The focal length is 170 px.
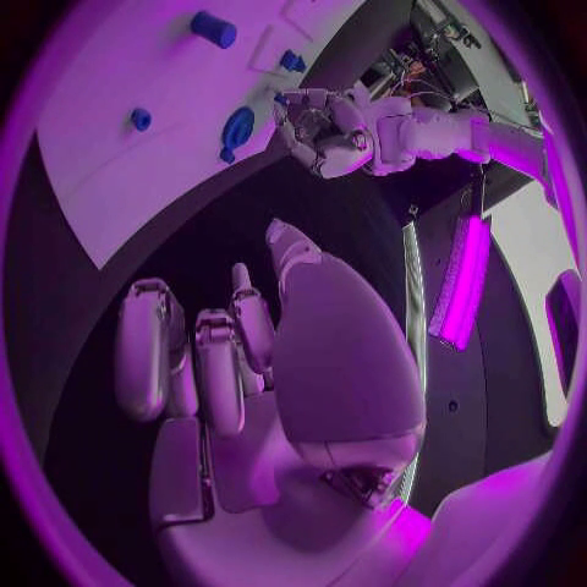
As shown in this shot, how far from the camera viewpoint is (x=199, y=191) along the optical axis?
0.898ft

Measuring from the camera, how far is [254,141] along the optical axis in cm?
28.7

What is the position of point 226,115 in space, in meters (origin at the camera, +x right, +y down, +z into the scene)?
(-0.085, -0.195, 0.164)

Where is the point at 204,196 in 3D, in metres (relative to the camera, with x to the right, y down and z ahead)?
(-0.180, -0.165, 0.298)

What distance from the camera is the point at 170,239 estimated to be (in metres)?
0.263

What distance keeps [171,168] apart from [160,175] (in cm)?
1.7

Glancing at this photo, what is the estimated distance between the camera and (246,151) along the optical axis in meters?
0.292

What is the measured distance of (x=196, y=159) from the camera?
18.1 cm

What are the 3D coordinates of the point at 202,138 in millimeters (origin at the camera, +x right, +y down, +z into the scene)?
(-115, -163, 161)

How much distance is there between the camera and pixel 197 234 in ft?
0.999

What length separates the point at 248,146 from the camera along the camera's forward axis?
28.3cm

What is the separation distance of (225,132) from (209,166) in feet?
0.181

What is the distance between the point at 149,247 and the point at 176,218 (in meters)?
0.067

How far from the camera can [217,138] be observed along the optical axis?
0.186 meters

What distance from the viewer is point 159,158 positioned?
0.122m

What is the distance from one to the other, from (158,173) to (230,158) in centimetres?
12.4

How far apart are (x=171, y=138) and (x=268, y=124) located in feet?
0.755

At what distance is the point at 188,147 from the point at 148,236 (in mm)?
135
